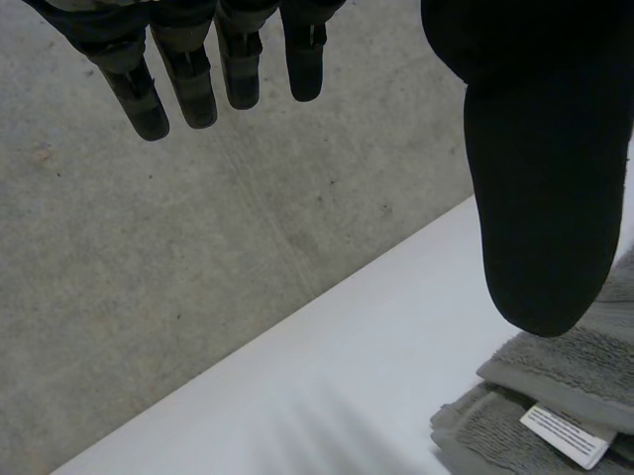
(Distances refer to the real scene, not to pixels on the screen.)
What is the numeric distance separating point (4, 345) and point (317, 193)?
1.721 ft

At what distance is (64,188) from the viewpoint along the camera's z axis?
0.548 m

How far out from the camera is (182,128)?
1.960ft

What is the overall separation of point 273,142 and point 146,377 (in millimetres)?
440

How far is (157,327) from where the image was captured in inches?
24.43

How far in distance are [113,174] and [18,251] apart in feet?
0.542

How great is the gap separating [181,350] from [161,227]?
0.209m

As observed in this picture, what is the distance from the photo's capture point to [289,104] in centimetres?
65.9

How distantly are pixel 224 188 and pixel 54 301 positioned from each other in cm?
29.8

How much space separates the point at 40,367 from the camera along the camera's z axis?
567 millimetres

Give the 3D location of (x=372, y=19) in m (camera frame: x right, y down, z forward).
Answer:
(0.099, -0.401, 0.697)

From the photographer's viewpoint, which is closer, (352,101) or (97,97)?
(97,97)

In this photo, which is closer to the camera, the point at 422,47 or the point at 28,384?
the point at 28,384

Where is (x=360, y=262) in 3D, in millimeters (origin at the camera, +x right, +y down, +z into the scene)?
(81, 42, 753)

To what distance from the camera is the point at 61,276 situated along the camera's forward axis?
1.843 ft

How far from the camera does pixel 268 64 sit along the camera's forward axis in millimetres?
637

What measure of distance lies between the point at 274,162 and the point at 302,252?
167 mm

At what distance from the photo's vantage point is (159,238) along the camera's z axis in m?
0.607

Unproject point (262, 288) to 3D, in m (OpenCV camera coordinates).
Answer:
(-0.098, 0.084, 0.684)

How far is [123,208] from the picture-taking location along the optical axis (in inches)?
22.88

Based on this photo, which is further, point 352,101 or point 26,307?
point 352,101
